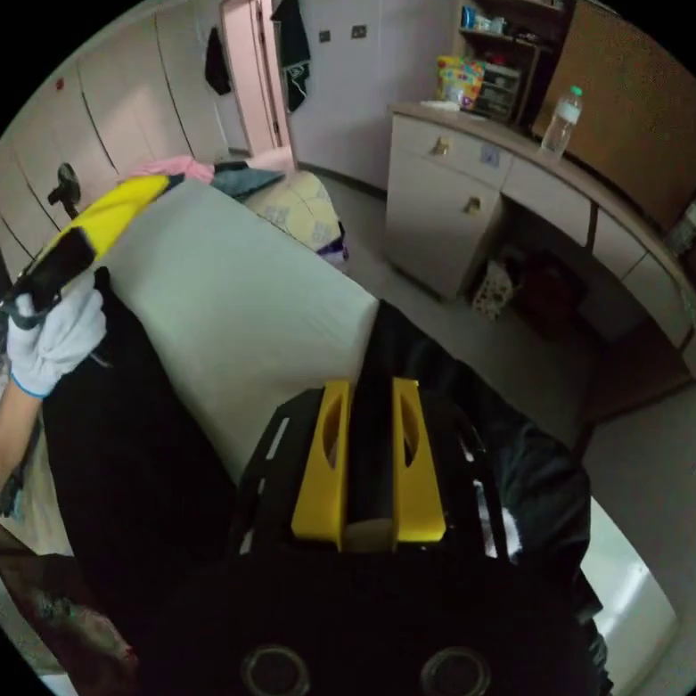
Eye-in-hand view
**At what distance from the camera does the spot at [555, 220] appear?**
~55.8 centimeters

**Estimate depth: the spot at [186, 354].**
~20.7 centimeters

**how much further back is the spot at [547, 340] compared to the spot at [451, 505]**
~107.1 centimeters

**Find the depth of the spot at [509, 178].**
~59.3 centimeters

**Quick one: depth of the spot at [595, 415]?**
~88.6 centimeters

**Guess how far the spot at [585, 440] is from the lens.**
~85.2 centimeters

